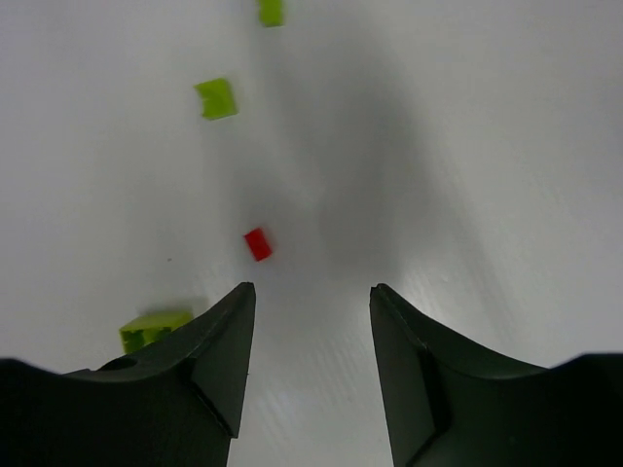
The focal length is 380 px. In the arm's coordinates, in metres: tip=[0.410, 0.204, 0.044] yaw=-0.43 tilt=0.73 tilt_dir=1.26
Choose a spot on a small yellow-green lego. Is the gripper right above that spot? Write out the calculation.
Small yellow-green lego: at (146, 330)
Where the gripper would land: (323, 263)
Offset right in the picture ≈ -0.093 m
Offset up in the picture ≈ -0.035 m
Picture right, in the arm's axes = (cos(yaw), sin(yaw)) = (cos(-0.43), sin(-0.43)) = (0.909, -0.417)
Picture up, in the arm's axes = (-sin(yaw), cos(yaw)) = (0.417, 0.909)
Move = offset right × picture right + offset up × picture up = -0.093 × (0.909, -0.417) + (-0.035) × (0.417, 0.909) = (-0.099, 0.007) m
Goal = tip + move = (0.410, 0.204) + (-0.099, 0.007) = (0.311, 0.211) m
Distance to move = √((-0.099)² + 0.007²) = 0.099 m
Lined up (within 0.02 m)? 0.099 ≥ 0.02, so no
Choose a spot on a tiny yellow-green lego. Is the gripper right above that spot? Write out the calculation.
Tiny yellow-green lego: at (215, 92)
Where the gripper would land: (323, 263)
Offset right in the picture ≈ -0.053 m
Offset up in the picture ≈ 0.088 m
Picture right, in the arm's axes = (cos(yaw), sin(yaw)) = (cos(-0.43), sin(-0.43)) = (0.909, -0.417)
Picture up, in the arm's axes = (-sin(yaw), cos(yaw)) = (0.417, 0.909)
Move = offset right × picture right + offset up × picture up = -0.053 × (0.909, -0.417) + 0.088 × (0.417, 0.909) = (-0.011, 0.102) m
Goal = tip + move = (0.410, 0.204) + (-0.011, 0.102) = (0.399, 0.306) m
Distance to move = √((-0.011)² + 0.102²) = 0.103 m
Lined up (within 0.02 m)? 0.103 ≥ 0.02, so no
